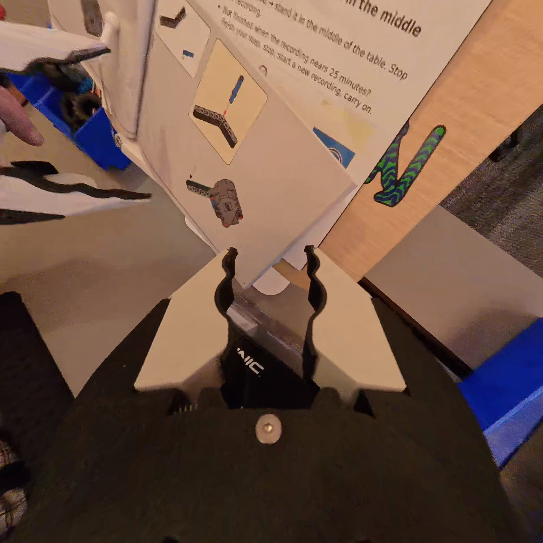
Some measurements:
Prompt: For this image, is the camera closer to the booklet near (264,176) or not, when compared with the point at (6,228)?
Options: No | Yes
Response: Yes

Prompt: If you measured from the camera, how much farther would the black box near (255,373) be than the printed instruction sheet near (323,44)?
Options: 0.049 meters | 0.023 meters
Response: 0.049 meters

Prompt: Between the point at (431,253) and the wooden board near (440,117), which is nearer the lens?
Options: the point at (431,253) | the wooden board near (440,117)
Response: the wooden board near (440,117)

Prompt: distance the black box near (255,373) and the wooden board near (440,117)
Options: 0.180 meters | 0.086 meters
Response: 0.180 meters

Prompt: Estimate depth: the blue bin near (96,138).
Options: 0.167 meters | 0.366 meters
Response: 0.366 meters

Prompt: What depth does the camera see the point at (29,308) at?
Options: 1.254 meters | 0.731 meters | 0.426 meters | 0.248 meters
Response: 0.426 meters

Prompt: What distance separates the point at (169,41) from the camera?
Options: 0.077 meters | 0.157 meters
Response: 0.157 meters

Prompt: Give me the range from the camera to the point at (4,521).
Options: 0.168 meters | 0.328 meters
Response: 0.328 meters

